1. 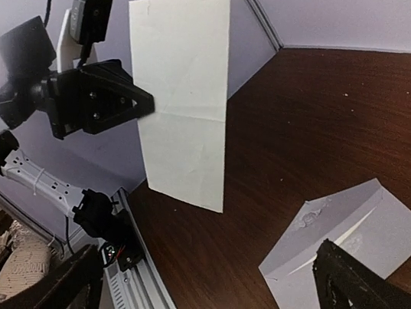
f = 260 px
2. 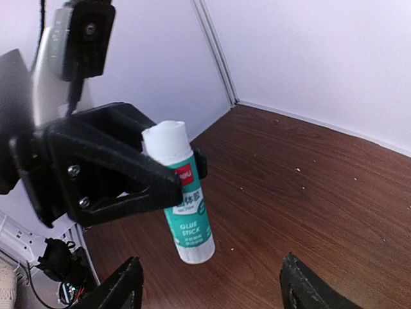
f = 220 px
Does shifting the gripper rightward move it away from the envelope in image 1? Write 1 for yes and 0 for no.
0
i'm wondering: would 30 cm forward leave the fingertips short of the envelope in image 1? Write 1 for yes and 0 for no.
0
